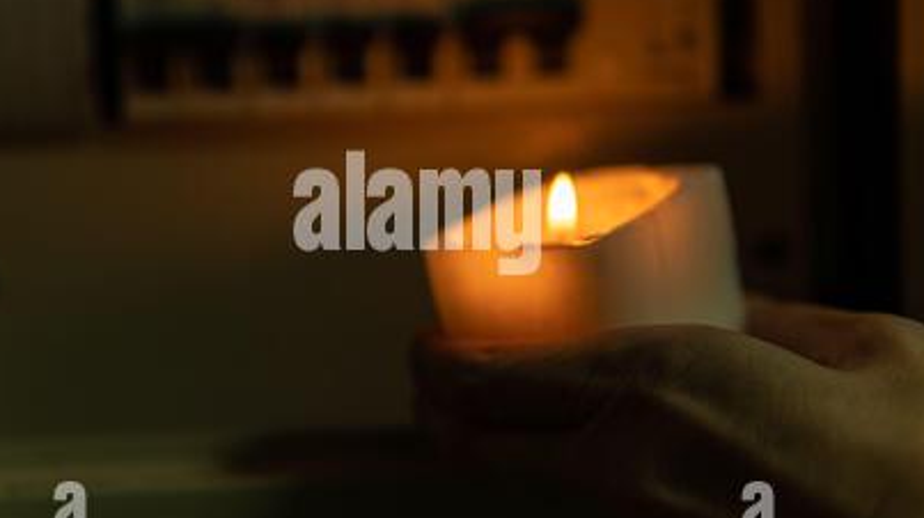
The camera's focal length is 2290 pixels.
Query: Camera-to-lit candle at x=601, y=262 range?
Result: 48.9 cm.
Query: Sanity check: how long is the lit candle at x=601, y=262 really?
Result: around 6.7 cm
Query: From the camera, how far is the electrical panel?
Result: Around 65.3 cm.
